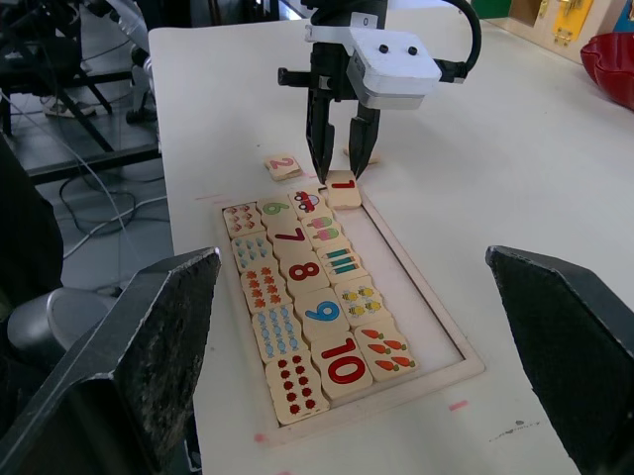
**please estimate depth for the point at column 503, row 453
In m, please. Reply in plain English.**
The range from the camera to the point at column 503, row 453 is 0.189 metres.

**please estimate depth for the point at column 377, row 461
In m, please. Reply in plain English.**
The range from the camera to the point at column 377, row 461 is 0.188 metres.

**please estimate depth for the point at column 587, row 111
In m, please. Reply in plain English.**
The range from the camera to the point at column 587, row 111 is 0.449 metres.

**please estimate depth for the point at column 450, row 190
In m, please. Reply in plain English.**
The range from the camera to the point at column 450, row 190 is 0.340 metres.

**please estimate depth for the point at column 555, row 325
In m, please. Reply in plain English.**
The range from the camera to the point at column 555, row 325 is 0.074 metres.

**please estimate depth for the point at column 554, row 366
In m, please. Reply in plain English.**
The range from the camera to the point at column 554, row 366 is 0.074 metres.

